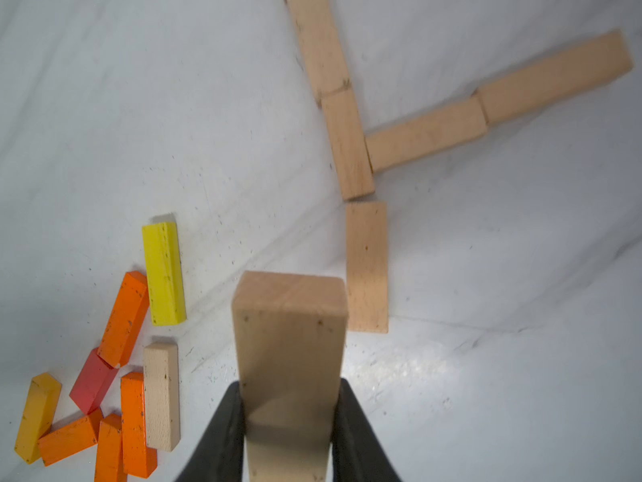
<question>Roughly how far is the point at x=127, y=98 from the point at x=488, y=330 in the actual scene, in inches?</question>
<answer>~14.7 inches</answer>
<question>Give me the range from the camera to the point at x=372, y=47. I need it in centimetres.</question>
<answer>Roughly 21.6 centimetres from the viewpoint.</answer>
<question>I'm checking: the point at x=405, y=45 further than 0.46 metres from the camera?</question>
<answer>No</answer>
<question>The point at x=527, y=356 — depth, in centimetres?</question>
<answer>Maybe 20.1 centimetres.</answer>
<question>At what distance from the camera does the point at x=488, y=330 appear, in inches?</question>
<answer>Depth: 8.1 inches.</answer>
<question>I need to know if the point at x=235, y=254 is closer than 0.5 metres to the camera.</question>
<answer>Yes</answer>
